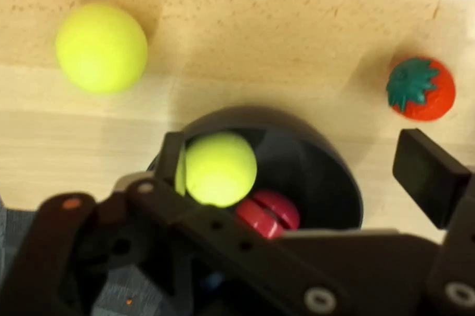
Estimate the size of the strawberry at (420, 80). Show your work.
Actual size ≈ 4.2 cm
Endpoints: (420, 57), (420, 120)
Apparent size = 120 - 57 = 63 px
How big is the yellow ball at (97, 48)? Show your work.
Actual size ≈ 5.6 cm
Endpoints: (56, 48), (147, 48)
Apparent size = 147 - 56 = 91 px
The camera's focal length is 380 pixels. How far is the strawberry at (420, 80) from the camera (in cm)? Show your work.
Distance = focal length * actual size / apparent size = 380 * 4.2 / 63 = 25.3 cm
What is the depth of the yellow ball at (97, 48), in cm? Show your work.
Distance = focal length * actual size / apparent size = 380 * 5.6 / 91 = 23.4 cm
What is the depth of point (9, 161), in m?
0.37
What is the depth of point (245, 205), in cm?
31.6
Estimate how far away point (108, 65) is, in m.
0.24
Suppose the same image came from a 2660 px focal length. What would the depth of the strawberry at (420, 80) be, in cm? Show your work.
Distance = focal length * actual size / apparent size = 2660 * 4.2 / 63 = 177.3 cm
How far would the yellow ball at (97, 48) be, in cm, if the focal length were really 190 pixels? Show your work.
Distance = focal length * actual size / apparent size = 190 * 5.6 / 91 = 11.7 cm
